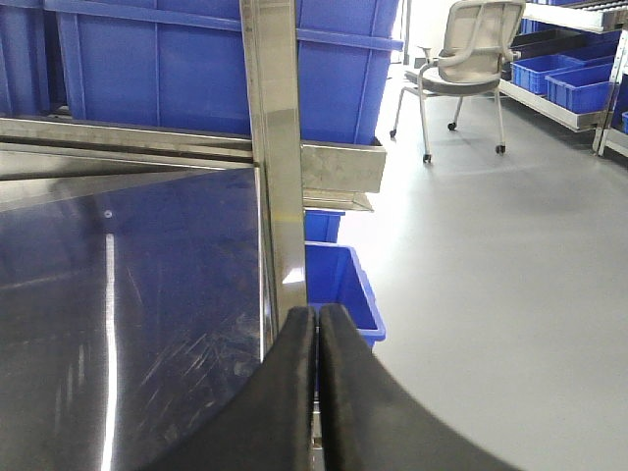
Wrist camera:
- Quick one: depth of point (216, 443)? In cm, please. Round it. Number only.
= 6
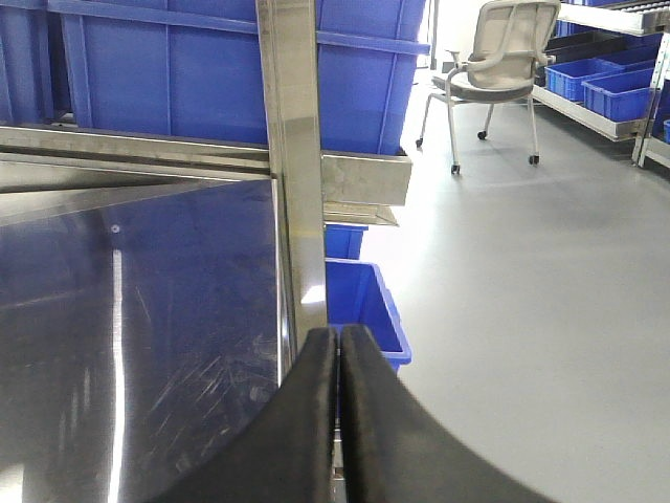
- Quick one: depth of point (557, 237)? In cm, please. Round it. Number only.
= 219
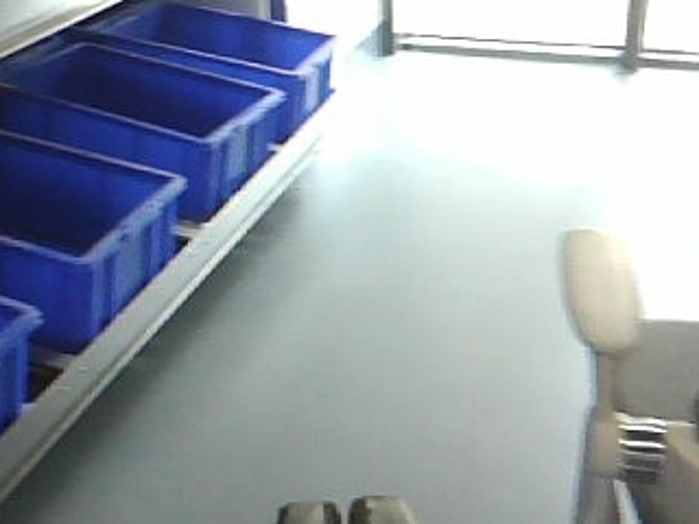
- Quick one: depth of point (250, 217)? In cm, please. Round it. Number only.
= 233
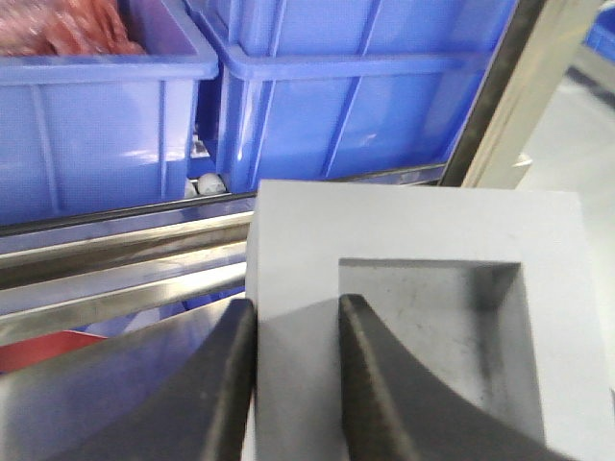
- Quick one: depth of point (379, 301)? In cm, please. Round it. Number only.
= 14
